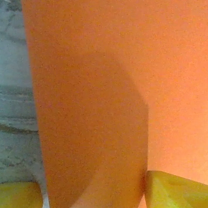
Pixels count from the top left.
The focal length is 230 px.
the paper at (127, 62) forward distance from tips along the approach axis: 0.5 centimeters
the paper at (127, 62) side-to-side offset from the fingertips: Right: 1.3 centimeters
